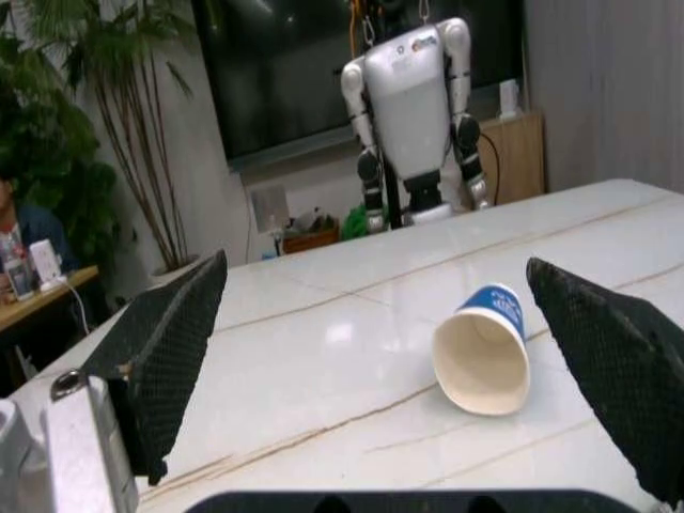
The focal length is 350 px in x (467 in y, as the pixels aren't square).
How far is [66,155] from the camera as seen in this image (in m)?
2.21

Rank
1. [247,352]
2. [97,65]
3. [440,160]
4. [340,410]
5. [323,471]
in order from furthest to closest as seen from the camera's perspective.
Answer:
[97,65], [440,160], [247,352], [340,410], [323,471]

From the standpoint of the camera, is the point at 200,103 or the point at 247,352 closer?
the point at 247,352

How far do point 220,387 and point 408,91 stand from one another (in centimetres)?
71.1

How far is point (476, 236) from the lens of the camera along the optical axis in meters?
0.75

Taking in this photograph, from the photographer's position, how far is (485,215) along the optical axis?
0.84 m

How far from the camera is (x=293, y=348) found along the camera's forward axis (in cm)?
54.9

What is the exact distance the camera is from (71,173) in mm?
2279

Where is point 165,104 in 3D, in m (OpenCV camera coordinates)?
(-1.266, -0.823, 2.495)

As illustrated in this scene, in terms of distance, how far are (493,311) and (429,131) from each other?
26.00 inches

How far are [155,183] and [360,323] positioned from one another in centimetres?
234.5

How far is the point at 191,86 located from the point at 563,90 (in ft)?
7.55

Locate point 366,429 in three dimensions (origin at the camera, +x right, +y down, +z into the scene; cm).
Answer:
(2.9, 14.2, 37.5)

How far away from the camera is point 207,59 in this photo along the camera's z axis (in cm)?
224.5

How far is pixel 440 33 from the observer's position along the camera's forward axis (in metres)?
0.91

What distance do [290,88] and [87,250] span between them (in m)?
1.63

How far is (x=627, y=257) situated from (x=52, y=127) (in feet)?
9.41

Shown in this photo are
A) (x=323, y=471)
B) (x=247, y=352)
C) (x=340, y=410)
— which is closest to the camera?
(x=323, y=471)

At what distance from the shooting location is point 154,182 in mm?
2426

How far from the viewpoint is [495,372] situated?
353mm

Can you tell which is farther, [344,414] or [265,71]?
[265,71]

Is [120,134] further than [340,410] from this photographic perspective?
Yes

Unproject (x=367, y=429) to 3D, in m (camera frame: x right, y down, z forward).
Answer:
(0.030, 0.142, 0.375)
